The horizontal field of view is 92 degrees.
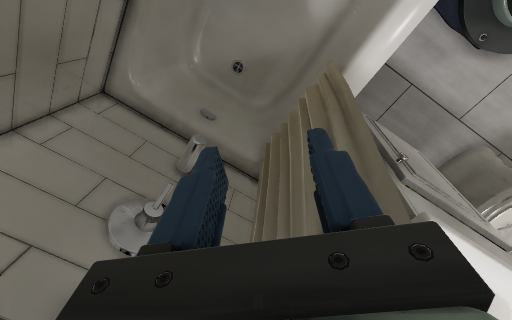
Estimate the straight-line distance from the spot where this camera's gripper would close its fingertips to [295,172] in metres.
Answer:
0.455

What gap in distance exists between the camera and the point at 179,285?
61mm

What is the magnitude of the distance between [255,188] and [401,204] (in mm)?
706

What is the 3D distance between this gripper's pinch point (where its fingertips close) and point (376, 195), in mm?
242

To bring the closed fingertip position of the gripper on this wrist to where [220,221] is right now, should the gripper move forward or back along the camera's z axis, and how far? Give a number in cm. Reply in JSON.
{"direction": "back", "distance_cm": 2.7}

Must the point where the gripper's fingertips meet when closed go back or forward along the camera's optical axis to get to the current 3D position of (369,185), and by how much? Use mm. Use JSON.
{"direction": "forward", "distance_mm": 203}

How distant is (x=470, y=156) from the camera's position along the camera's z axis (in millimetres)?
1219

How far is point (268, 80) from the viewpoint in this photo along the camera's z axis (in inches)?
44.18

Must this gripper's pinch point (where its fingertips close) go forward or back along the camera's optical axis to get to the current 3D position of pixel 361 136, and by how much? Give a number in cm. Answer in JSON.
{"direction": "forward", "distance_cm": 27.2}

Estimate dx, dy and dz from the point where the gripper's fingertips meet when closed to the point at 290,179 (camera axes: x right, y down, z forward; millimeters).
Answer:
(80, 50, 469)

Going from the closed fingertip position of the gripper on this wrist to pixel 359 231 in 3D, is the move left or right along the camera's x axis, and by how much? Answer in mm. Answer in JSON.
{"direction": "right", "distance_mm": 20}

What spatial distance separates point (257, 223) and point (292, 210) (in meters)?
0.149

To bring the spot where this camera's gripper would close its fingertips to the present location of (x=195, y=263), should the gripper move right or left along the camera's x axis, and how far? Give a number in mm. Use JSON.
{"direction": "left", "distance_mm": 22}

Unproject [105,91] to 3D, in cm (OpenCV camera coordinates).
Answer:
(-53.4, -24.3, 88.7)

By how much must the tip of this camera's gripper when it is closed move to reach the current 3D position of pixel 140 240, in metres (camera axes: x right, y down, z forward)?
(-0.262, 0.180, 0.401)

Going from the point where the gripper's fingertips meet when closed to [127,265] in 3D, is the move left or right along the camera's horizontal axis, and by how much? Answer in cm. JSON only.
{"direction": "left", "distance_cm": 4.1}

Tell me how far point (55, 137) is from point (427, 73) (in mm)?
1387

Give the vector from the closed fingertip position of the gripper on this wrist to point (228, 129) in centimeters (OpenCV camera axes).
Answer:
(-11.6, -12.1, 85.1)

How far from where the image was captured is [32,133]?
0.620 metres

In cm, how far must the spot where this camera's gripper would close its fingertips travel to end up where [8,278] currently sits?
51.5
